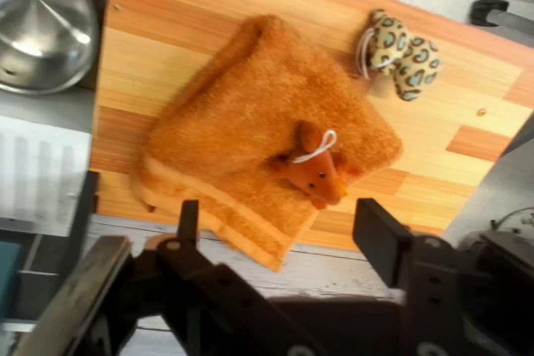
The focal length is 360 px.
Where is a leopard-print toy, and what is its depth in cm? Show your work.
Position in the image: (417, 62)
Edges: (361, 35), (433, 80)
Apparent size = √((433 − 361)² + (80 − 35)²) = 85 px
True size ≈ 6.6 cm
Depth = focal length × true size / apparent size = 360 × 6.6 / 85 = 28.0 cm
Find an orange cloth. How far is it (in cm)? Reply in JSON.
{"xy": [251, 108], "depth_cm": 29.4}
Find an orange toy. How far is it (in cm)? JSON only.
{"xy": [318, 172], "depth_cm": 31.7}
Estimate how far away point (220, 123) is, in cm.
29.5
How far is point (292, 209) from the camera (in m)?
0.356
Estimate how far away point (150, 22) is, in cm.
26.5
